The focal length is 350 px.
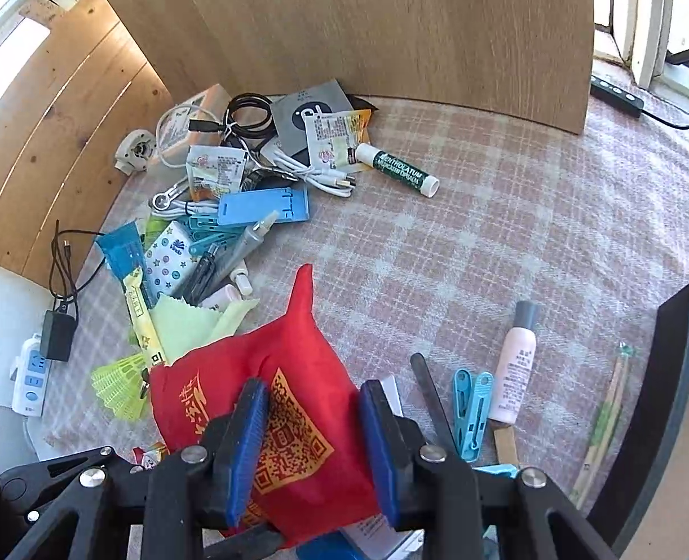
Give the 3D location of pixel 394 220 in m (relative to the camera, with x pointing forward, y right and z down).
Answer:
(0.252, 0.037, -0.044)

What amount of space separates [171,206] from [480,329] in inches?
11.30

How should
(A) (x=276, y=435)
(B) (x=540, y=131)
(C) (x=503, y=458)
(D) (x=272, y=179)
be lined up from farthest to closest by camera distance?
(D) (x=272, y=179) > (B) (x=540, y=131) > (C) (x=503, y=458) > (A) (x=276, y=435)

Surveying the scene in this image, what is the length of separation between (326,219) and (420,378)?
0.143m

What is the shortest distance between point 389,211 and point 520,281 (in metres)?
0.108

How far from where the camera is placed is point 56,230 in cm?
35.4

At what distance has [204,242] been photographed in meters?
0.281

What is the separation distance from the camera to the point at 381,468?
0.245ft

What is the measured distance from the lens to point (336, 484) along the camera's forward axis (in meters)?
0.093

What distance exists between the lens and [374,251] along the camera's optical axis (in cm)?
24.8

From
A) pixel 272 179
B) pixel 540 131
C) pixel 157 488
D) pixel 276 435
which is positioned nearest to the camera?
pixel 157 488

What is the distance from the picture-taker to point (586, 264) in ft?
0.622

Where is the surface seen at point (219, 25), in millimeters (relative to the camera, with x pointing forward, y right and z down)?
(287, -127, -283)

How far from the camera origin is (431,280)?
0.227m

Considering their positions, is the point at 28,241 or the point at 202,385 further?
the point at 28,241

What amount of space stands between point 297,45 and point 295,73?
0.038 m

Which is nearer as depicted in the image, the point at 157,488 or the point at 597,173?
the point at 157,488

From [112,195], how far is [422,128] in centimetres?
44.2

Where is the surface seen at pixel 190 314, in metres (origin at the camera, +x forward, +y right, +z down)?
(0.251, -0.120, 0.027)

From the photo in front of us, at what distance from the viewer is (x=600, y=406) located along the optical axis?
0.158 m

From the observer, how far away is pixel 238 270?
27.4 centimetres

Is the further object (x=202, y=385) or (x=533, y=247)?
(x=533, y=247)

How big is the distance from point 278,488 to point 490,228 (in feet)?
0.667
